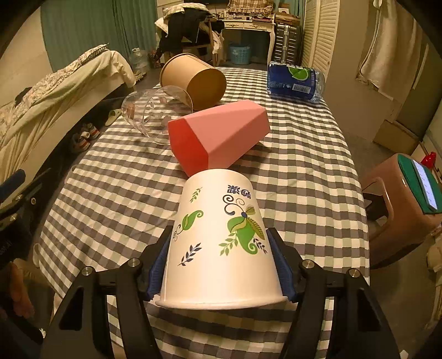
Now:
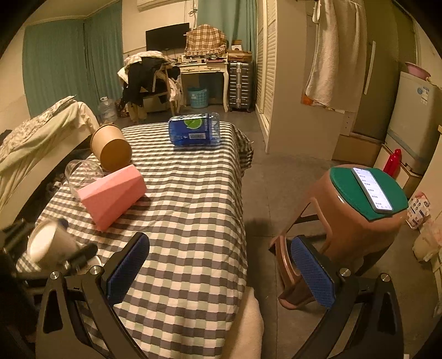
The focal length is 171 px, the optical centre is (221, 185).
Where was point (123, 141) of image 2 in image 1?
[219, 72]
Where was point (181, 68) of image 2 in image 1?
[225, 22]
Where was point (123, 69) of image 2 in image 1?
[161, 19]
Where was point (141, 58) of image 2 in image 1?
[184, 8]
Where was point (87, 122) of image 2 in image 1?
[121, 70]
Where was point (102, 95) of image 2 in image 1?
[133, 47]
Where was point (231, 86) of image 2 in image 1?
[276, 47]
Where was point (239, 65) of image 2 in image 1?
[287, 28]
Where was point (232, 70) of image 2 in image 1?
[279, 32]
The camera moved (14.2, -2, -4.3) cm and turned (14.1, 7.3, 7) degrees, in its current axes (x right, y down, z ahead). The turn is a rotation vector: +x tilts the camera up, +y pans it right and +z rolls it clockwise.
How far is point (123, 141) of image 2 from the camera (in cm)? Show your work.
In image 1: (219, 72)
Lens distortion: too large to triangulate
Depth ≈ 28.5 cm
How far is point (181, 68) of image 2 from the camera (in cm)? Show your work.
In image 1: (225, 22)
Lens distortion: too large to triangulate
Depth ≈ 182.8 cm
